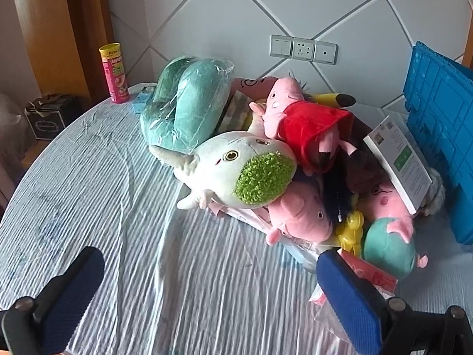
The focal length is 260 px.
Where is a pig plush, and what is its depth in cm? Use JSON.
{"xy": [299, 214], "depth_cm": 35.4}
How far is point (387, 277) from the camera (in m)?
0.295
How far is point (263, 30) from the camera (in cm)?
75.0
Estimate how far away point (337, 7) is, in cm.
65.0
